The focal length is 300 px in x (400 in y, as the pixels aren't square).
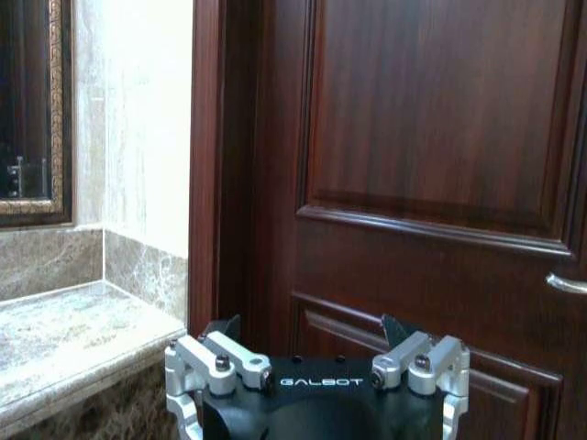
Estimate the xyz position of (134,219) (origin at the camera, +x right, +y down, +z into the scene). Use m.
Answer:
(-0.415, -0.011, 0.758)

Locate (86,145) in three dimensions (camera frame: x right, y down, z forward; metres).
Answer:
(-0.554, -0.158, 0.780)

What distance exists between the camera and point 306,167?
0.595 meters

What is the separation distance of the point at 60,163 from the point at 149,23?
0.330 meters

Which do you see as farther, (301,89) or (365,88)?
(301,89)

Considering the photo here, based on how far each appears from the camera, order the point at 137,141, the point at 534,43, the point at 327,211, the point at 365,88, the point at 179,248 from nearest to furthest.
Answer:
1. the point at 534,43
2. the point at 365,88
3. the point at 327,211
4. the point at 179,248
5. the point at 137,141

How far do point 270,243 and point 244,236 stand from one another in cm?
5.9

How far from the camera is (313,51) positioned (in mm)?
575

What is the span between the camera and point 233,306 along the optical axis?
0.648 meters

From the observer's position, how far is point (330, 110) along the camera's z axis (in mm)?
561

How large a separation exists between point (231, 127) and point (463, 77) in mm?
411

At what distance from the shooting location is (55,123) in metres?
0.696

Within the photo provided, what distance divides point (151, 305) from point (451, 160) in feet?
2.174

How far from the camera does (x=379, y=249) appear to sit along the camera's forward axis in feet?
1.720

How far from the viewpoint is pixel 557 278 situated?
0.363 meters

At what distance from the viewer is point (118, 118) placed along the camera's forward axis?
791 millimetres

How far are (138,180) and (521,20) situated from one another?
794mm

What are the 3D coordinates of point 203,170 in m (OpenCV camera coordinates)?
(-0.185, -0.082, 0.587)

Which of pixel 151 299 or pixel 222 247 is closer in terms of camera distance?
pixel 222 247

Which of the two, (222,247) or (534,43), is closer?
(534,43)

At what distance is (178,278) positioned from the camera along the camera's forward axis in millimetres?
647

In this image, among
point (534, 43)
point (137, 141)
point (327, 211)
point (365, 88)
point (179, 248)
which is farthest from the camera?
point (137, 141)

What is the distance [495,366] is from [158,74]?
2.614ft
